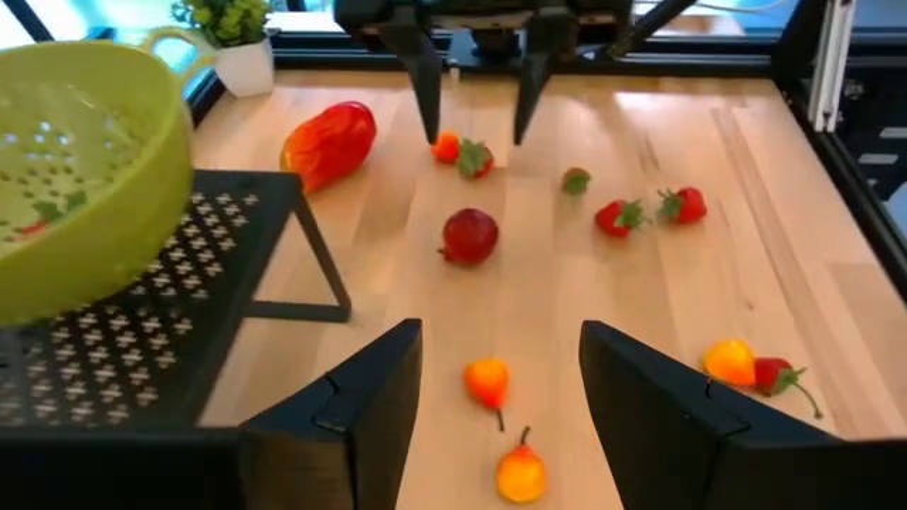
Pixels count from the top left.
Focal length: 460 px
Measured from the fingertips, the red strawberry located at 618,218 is 33.1 centimeters away.
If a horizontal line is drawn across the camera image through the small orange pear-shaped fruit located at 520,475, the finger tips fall above it.
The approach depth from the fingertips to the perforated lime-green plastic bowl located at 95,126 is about 15.1 centimeters.
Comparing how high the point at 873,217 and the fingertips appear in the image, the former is higher.
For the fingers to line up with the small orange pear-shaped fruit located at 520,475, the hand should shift 2.8 centimeters to the right.
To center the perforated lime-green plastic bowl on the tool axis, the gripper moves 20.1 centimeters to the left and 4.0 centimeters up.
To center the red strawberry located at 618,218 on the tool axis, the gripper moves 13.2 centimeters to the right and 4.9 centimeters down.
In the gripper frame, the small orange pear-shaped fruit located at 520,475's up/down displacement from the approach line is 16.3 centimeters down.
